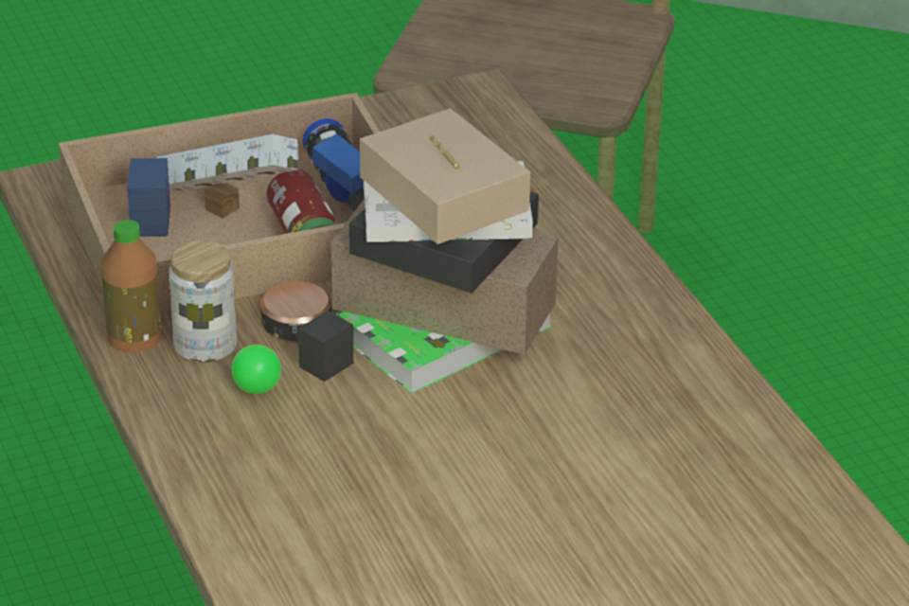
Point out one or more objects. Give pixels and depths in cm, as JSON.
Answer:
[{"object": "jar", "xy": [203, 301], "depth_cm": 293.4}, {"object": "can", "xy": [292, 308], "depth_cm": 302.4}]

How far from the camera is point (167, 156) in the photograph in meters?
3.246

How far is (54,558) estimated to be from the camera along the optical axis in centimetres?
393.2

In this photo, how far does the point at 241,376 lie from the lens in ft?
9.556

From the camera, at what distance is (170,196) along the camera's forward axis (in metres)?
3.276

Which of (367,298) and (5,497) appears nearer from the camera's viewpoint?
(367,298)

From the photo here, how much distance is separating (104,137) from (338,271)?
1.462 feet

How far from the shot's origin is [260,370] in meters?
2.908

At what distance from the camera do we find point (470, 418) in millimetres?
2912

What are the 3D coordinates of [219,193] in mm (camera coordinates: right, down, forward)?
(-300, -139, 3227)

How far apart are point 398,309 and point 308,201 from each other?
242 millimetres

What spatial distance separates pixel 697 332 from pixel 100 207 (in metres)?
0.790

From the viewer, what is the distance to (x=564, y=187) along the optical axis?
3.309 metres

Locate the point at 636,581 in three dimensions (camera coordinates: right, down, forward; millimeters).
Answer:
(193, 296, 2687)

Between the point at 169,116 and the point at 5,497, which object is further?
the point at 169,116

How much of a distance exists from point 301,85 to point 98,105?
1.342ft

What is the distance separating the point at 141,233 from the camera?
125.85 inches

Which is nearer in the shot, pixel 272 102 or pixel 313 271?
pixel 313 271
